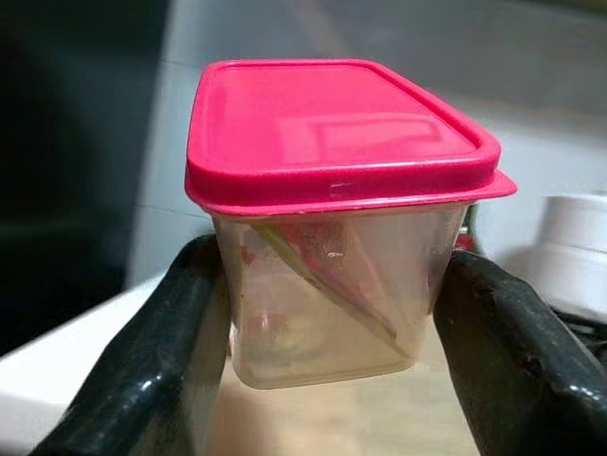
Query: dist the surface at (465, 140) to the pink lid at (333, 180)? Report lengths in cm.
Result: 3.2
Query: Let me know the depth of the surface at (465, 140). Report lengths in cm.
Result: 8.1
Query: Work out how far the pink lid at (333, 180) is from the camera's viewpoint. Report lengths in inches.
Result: 2.7
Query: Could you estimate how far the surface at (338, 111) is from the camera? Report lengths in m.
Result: 0.098
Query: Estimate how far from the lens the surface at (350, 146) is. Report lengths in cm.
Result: 7.5
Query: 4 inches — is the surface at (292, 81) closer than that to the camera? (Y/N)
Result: N
